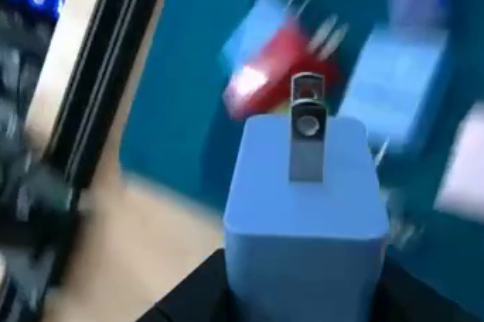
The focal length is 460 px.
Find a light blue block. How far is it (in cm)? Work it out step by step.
Pixel: (306, 229)
Edges: (226, 263), (378, 273)
Apparent size = √((378 − 226)² + (273 − 263)²) = 152 px
Actual size ≈ 2.6 cm
Distance = focal length × actual size ÷ apparent size = 460 × 2.6 ÷ 152 = 7.9 cm
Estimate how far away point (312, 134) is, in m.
0.083
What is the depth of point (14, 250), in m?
0.445
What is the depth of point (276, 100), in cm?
27.6
